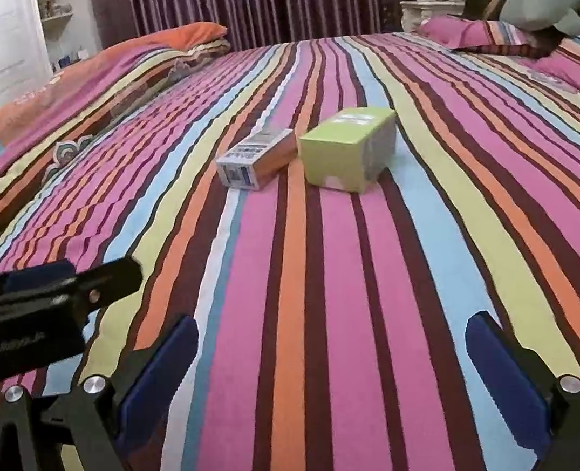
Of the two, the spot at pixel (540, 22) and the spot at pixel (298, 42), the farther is the spot at pixel (298, 42).
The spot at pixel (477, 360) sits 0.092 metres from the camera.
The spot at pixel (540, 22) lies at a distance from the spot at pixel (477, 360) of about 0.924 metres.
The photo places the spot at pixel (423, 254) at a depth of 0.206 metres.
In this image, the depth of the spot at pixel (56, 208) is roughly 0.389 metres.
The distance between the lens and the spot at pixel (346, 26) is 2.218 metres.
